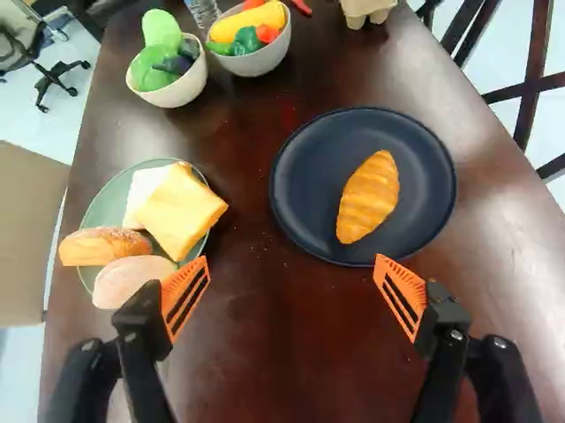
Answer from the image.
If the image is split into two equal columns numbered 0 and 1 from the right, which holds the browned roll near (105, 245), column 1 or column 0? column 1
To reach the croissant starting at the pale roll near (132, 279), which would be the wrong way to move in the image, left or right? left
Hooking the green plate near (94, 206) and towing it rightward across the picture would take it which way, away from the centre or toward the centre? toward the centre
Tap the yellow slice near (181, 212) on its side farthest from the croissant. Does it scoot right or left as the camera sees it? right
